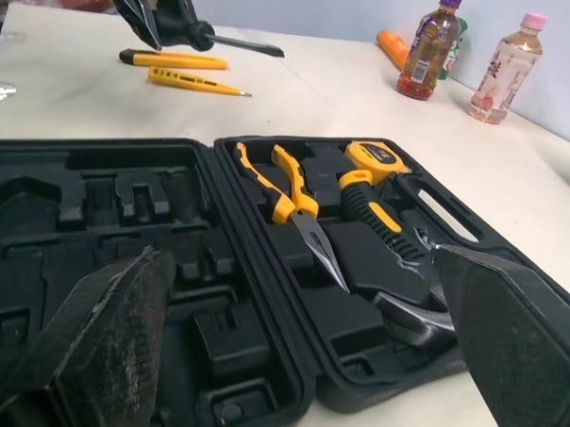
Does the surface at 91,217 lie beyond 13 cm of the camera? Yes or no?
=> Yes.
Which one's further back, the surface at 234,71 or the surface at 474,275?
=> The surface at 234,71.
Depth to the surface at 127,65, please.
=> ~47.5 cm.
Are the camera and the surface at 364,153 separated by more than 57 cm? Yes or no?
=> No.
How far is the surface at 526,17 from where the picture was taken?
=> ~53.3 cm.
Estimate the camera's range to the surface at 367,231.
=> ~25.2 cm.
